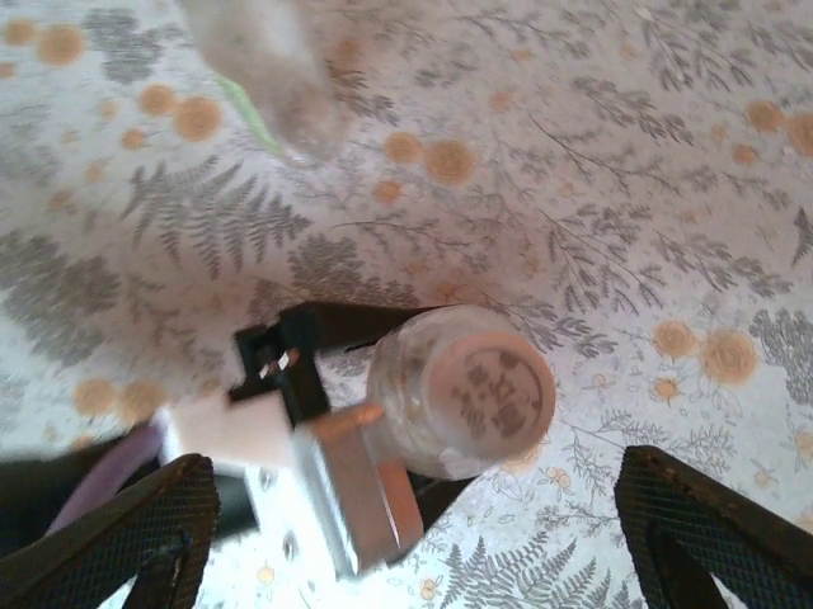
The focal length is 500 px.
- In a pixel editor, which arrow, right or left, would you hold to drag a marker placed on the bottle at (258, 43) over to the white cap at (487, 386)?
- Right
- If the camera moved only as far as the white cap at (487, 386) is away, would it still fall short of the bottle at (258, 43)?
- Yes
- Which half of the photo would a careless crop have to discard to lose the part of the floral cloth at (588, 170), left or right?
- Right
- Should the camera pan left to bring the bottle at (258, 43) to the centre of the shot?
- Yes
